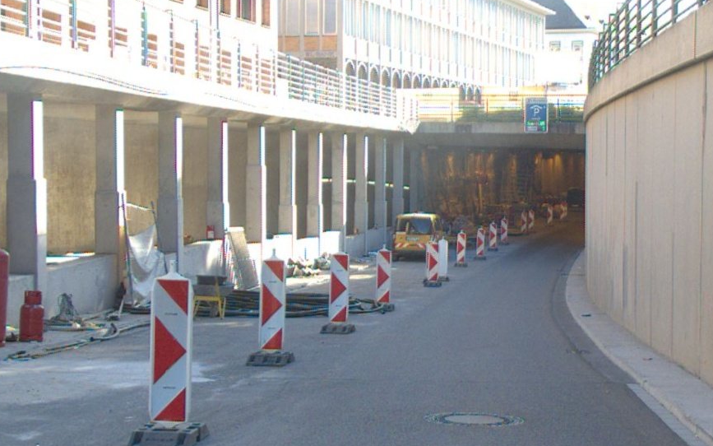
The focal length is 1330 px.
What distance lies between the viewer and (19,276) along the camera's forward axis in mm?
19424

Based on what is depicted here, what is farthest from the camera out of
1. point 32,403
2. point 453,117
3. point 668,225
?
point 453,117

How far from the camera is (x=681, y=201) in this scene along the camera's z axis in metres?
15.3

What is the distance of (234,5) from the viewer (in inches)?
2642

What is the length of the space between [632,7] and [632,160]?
3.03 metres

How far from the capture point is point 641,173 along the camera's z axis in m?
19.3

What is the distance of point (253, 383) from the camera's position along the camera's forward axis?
13.5m

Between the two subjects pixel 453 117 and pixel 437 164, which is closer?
pixel 453 117

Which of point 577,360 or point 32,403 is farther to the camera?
point 577,360

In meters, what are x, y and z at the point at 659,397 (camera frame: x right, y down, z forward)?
(2.96, 1.62, 12.77)

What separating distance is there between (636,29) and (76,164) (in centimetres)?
1942

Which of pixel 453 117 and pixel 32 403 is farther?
pixel 453 117

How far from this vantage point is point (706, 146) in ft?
44.6

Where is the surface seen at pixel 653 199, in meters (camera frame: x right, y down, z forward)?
(4.04, -0.30, 17.82)

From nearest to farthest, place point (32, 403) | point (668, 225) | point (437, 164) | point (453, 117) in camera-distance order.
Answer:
point (32, 403)
point (668, 225)
point (453, 117)
point (437, 164)

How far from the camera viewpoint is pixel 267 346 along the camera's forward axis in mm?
15808

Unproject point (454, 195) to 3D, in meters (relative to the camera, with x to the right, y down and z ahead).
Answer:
(5.57, -1.49, 75.05)

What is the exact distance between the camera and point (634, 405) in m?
12.1

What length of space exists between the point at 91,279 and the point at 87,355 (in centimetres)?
663

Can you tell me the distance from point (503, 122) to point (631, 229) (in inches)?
1634

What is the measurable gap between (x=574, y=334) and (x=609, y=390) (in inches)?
320

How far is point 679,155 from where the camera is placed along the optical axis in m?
15.5

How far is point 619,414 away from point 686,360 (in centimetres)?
352
